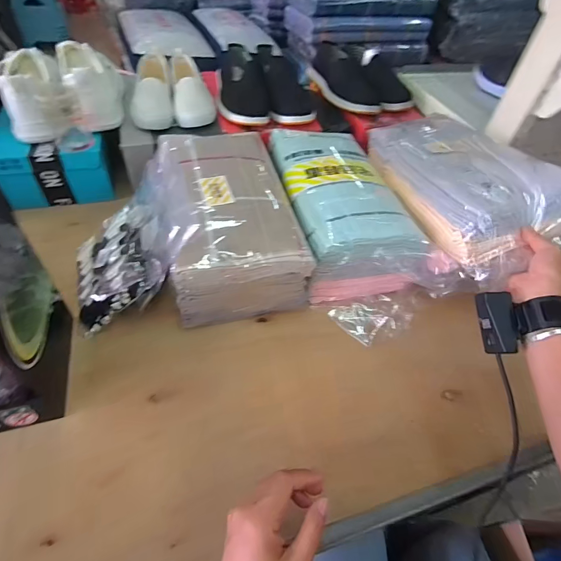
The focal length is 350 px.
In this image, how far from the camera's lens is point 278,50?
2.515 m

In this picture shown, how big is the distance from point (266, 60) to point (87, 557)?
88.0 cm

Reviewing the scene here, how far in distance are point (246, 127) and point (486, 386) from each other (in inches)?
24.10

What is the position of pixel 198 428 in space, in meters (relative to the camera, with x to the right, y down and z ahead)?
(-0.098, 0.178, 0.422)

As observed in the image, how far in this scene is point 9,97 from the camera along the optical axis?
576mm

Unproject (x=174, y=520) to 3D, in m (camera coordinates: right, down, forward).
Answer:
(-0.109, 0.248, 0.363)

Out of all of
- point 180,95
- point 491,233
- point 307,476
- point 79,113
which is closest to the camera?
point 307,476

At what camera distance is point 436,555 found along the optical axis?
575 millimetres

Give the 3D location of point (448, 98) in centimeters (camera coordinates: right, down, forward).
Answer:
(42.6, -46.1, 89.1)

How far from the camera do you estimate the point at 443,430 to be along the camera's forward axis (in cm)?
44.5

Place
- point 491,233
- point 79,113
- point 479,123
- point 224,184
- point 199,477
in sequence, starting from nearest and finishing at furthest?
point 199,477
point 491,233
point 224,184
point 79,113
point 479,123

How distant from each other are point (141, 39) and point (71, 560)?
278.4 cm

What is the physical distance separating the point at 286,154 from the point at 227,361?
37.0 cm

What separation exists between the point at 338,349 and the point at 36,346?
379mm

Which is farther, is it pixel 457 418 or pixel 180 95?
pixel 180 95

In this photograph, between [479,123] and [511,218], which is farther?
[479,123]

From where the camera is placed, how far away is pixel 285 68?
764 millimetres

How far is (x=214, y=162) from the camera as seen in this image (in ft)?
1.839

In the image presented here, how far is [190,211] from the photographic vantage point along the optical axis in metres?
0.471

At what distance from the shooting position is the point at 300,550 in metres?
0.279

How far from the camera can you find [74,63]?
25.14 inches

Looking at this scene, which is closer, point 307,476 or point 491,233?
point 307,476

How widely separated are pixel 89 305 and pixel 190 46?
7.686 feet
